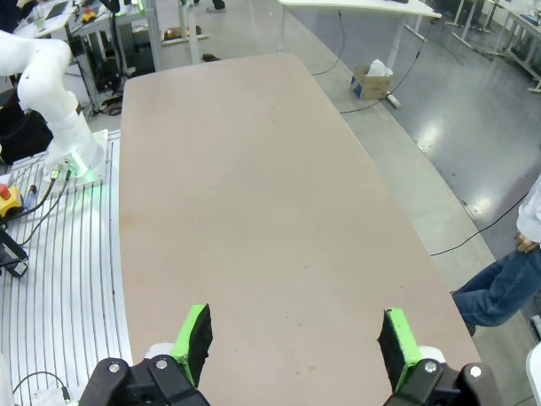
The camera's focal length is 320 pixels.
1. Which one is closer to the lens, pixel x=231, y=370 or pixel x=34, y=160, in this image? Format: JSON
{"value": "pixel x=231, y=370"}
2. dist pixel x=489, y=89 to pixel x=130, y=286? Report lengths in m. No need to be exact. Format: JSON
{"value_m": 2.94}
3. I want the one farther from the camera, pixel x=301, y=186 or pixel x=442, y=193. Format: JSON
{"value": "pixel x=442, y=193"}
4. Find the depth of pixel x=489, y=89. Report lengths in m. No need to be exact. Format: JSON
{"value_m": 2.22}
